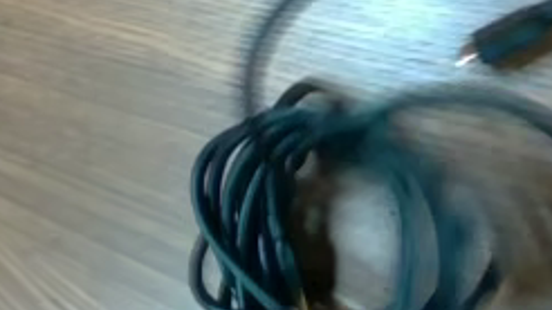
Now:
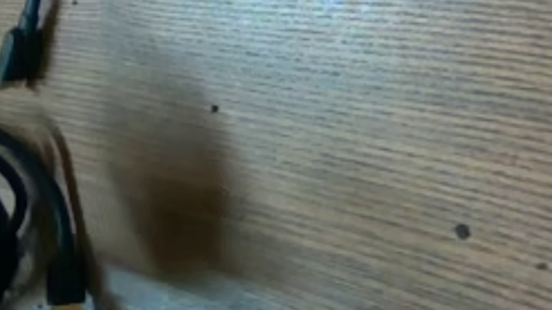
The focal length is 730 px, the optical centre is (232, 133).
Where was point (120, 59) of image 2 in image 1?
out of view
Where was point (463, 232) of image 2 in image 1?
out of view
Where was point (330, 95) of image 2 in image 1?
out of view
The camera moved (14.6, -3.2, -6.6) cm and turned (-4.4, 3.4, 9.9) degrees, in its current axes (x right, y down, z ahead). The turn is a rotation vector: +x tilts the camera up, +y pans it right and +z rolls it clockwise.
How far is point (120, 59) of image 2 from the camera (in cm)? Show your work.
Same point in image 1: out of view, so can't triangulate
Depth ≈ 26.8 cm
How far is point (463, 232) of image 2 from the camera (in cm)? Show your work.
Same point in image 1: out of view, so can't triangulate
Depth ≈ 20.1 cm
